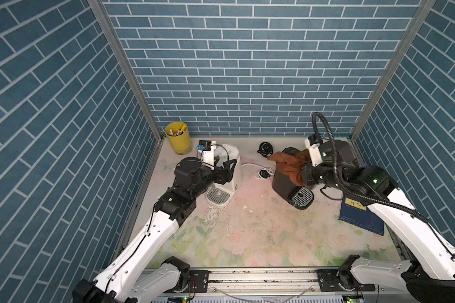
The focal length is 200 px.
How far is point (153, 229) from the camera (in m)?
0.472
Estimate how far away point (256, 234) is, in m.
0.869
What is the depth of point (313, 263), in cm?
79.8
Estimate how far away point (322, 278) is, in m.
0.757
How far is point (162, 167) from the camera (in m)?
1.090
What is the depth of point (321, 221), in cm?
90.3
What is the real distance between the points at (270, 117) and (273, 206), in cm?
50.3
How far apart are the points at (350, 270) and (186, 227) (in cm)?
64.2
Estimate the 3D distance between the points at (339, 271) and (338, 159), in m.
0.453
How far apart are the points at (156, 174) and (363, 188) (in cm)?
96.3
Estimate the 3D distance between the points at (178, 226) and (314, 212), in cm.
63.5
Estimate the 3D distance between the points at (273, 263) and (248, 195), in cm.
31.5
